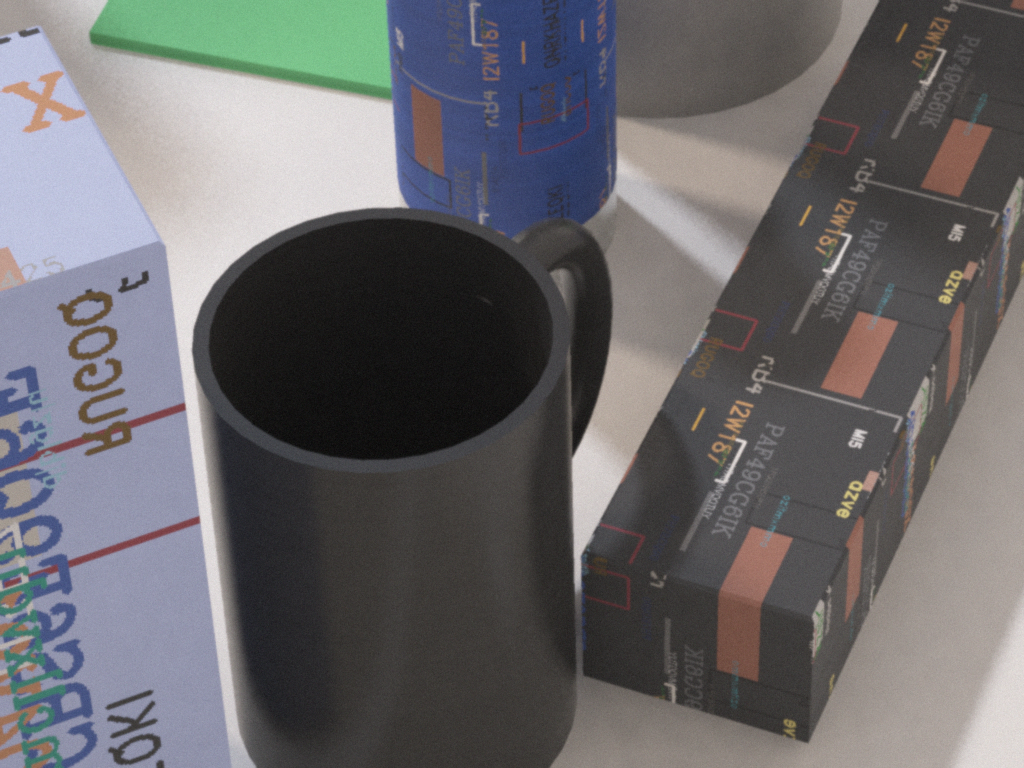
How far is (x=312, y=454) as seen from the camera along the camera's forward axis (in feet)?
2.084

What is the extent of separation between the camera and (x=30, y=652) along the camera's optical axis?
62.0cm

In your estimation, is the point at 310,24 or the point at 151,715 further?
the point at 310,24

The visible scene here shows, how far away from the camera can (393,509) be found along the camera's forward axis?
2.095 feet

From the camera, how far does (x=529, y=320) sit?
2.215 feet

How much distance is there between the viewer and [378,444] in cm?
72.0

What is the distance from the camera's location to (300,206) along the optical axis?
82.9 centimetres

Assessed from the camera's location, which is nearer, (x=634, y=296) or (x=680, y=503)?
(x=680, y=503)

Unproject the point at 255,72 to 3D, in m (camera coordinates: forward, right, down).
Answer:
(0.861, -0.060, -0.073)

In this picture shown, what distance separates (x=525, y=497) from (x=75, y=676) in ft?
0.283

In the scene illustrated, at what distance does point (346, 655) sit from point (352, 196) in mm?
187

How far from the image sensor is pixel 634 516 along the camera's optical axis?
709 mm

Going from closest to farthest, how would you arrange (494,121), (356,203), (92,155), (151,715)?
(92,155)
(151,715)
(494,121)
(356,203)

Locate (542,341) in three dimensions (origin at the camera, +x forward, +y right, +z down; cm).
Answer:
(67.2, 0.6, -0.8)

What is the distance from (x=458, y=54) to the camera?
0.759m

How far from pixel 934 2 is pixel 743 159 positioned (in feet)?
0.187

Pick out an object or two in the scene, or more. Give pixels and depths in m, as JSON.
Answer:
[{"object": "mug", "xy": [410, 551], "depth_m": 0.647}]

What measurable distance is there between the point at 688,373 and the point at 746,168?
0.362 ft
